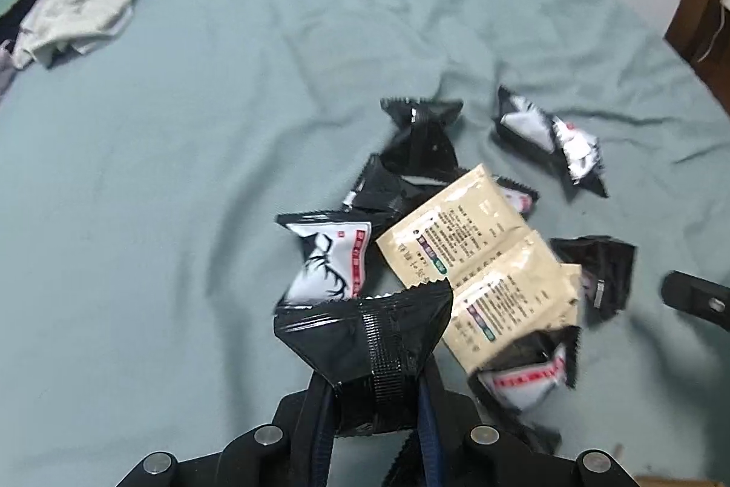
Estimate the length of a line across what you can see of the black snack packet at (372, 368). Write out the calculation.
Physical size ≈ 4.2 cm
Edge pixels: (361, 299), (382, 432)
Size in the image = √((382 - 361)² + (432 - 299)²) = 135 px
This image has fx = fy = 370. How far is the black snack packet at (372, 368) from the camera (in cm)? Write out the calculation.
Depth = focal length · physical size / size in the image = 370 · 4.2 / 135 = 11.5 cm
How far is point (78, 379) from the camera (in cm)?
18.1
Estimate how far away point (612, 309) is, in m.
0.193
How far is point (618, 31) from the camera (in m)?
0.350
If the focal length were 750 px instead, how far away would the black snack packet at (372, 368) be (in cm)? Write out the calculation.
Depth = focal length · physical size / size in the image = 750 · 4.2 / 135 = 23.3 cm
